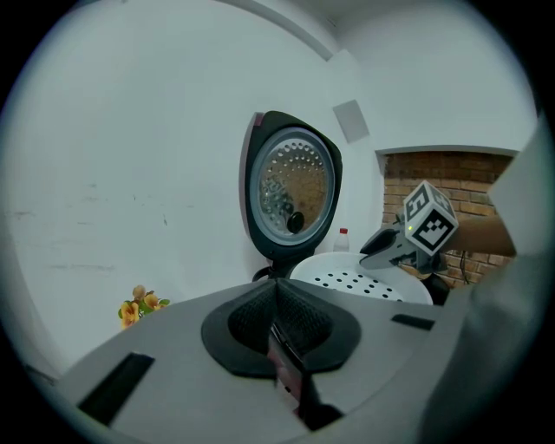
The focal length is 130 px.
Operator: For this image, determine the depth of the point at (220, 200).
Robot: about 335 mm
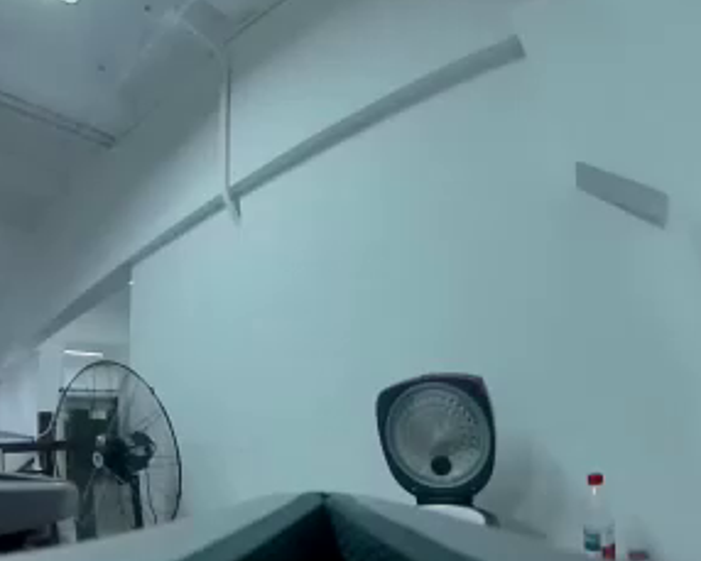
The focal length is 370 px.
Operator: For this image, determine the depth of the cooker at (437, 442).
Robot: about 741 mm
